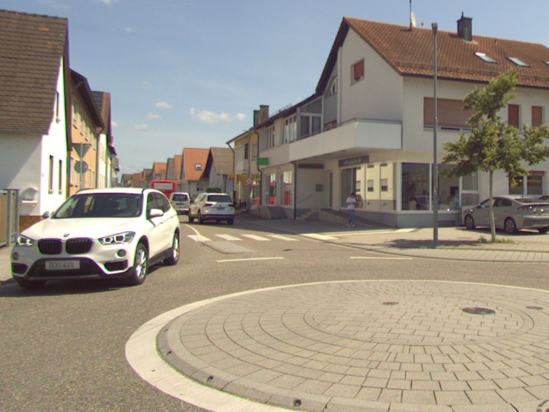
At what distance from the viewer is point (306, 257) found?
43.1 feet

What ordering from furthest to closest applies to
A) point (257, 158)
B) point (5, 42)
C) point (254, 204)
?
point (254, 204), point (257, 158), point (5, 42)

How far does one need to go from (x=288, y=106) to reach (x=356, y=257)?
22.1 m

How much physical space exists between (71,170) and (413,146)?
17269 mm

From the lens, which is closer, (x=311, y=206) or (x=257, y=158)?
(x=311, y=206)

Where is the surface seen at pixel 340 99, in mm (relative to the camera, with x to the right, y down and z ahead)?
(3794, -5938, 30970)

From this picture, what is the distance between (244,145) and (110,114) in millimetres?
18095

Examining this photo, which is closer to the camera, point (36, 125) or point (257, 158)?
point (36, 125)

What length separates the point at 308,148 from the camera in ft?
96.4

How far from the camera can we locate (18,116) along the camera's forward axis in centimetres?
1922

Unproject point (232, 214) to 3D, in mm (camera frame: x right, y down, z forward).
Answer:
(-2069, 415, 29136)

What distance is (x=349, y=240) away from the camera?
19238mm

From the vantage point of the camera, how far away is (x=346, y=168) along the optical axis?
30478mm

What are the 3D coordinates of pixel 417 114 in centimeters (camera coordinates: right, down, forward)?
(637, -396, 2352)

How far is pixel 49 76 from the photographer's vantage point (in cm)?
2054

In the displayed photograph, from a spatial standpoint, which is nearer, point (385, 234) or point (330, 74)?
point (385, 234)

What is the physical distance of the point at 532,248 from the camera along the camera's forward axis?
46.6 feet

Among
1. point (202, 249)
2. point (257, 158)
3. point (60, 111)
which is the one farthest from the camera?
point (257, 158)

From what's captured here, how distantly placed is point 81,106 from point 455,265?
2713cm

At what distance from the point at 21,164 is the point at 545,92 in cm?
2257

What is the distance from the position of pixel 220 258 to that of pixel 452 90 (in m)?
15.4

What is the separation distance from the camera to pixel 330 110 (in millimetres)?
32862

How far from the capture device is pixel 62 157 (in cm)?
2452
